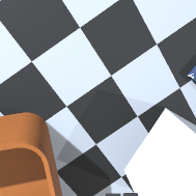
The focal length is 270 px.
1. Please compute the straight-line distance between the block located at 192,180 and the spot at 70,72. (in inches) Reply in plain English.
approx 4.3 inches
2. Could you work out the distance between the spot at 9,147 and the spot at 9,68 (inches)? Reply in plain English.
Roughly 2.4 inches in a straight line.
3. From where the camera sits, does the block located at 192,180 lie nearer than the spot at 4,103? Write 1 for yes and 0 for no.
1
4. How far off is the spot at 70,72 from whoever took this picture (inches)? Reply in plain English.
It's roughly 7.8 inches from the lens.
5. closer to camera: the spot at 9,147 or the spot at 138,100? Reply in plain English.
The spot at 9,147, it seems.
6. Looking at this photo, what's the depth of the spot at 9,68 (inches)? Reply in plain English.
I'd say 7.5 inches.
